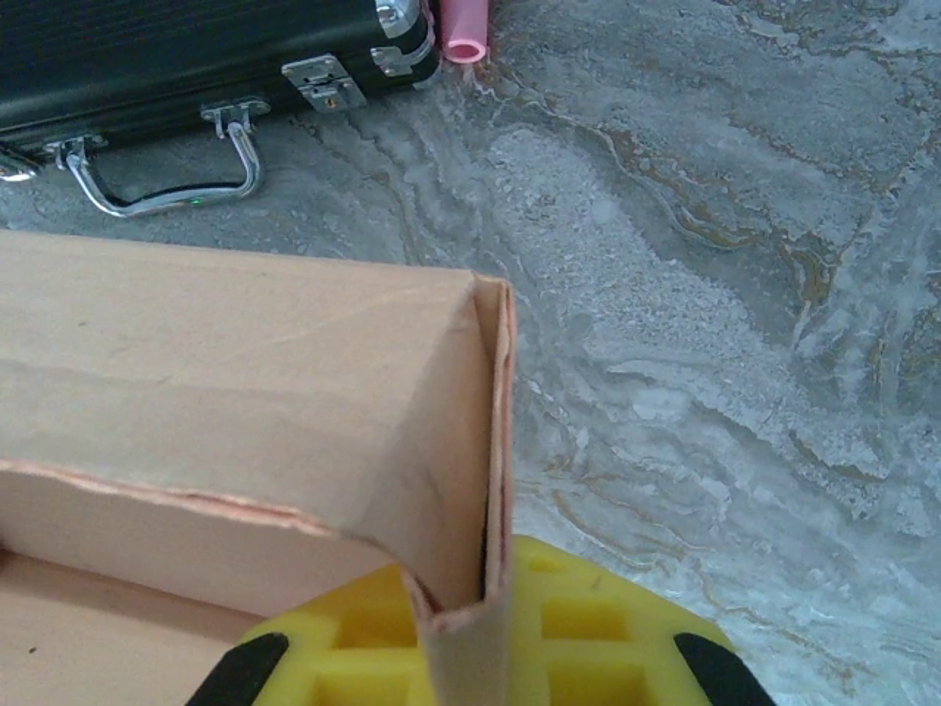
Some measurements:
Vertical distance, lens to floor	10.5 inches
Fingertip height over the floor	6.8 inches
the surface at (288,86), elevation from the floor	1.5 inches
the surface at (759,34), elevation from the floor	0.0 inches
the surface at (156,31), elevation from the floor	2.5 inches
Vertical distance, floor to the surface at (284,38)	2.4 inches
